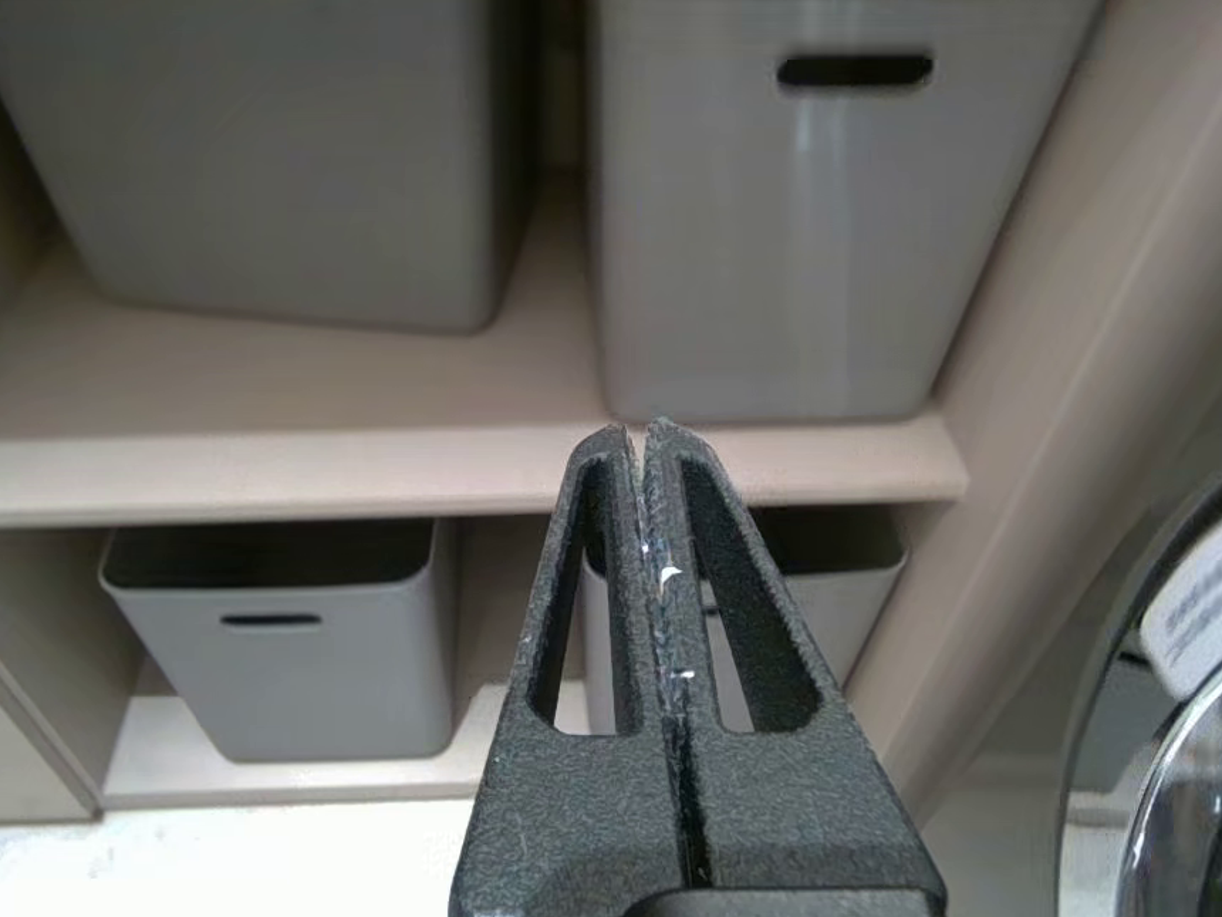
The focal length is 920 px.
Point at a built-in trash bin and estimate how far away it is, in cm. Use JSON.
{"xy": [822, 98], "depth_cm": 46.5}
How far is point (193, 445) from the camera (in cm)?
64.1
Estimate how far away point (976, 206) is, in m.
0.519
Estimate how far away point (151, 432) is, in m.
0.649
